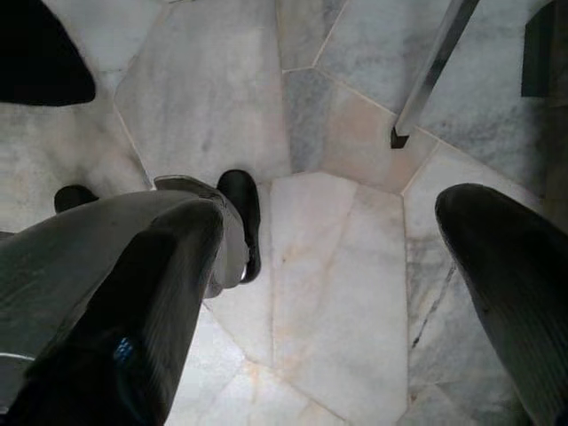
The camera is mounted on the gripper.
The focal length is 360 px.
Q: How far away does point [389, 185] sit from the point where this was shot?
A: 62.8 cm
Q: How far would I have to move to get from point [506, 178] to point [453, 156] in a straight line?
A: 10.4 cm
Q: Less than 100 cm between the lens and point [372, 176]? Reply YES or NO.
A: YES
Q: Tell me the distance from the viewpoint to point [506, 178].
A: 63.3 cm
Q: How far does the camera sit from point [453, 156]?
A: 62.5 cm
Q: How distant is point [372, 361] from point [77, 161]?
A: 63.2 cm
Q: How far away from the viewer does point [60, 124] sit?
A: 59.8 cm
